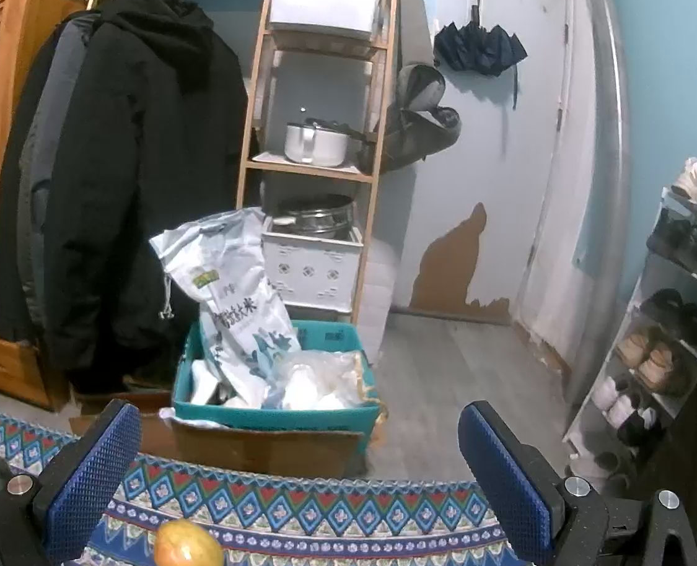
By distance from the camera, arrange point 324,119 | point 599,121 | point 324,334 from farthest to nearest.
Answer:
point 599,121 > point 324,119 > point 324,334

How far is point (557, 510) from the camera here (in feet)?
0.201

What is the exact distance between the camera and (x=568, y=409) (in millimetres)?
1298

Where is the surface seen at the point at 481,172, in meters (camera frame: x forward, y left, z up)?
(1.608, -0.606, 0.496)

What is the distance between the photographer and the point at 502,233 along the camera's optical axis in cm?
172.7

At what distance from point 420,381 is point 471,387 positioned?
0.208m

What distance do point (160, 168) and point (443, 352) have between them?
131.7 cm

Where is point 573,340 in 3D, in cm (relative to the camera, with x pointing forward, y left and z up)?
(152.3, -103.9, -25.0)

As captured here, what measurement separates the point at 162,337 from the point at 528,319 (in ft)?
5.634

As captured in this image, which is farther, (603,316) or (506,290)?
(506,290)

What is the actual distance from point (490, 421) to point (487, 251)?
179.0 centimetres

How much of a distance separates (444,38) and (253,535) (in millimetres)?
1671

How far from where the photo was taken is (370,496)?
42.4cm

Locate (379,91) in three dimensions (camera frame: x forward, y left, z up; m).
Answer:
(0.990, -0.100, 0.540)

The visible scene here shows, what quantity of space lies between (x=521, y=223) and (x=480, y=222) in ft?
0.761

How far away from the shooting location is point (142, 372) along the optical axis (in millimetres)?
901

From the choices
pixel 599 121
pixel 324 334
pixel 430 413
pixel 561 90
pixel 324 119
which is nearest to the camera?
pixel 324 334

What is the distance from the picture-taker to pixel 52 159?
1.669 ft

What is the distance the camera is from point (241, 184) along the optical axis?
30.92 inches

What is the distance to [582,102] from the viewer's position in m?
1.382

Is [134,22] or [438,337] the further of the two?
[438,337]

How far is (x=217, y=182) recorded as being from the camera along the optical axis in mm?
764

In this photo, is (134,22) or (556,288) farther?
(556,288)
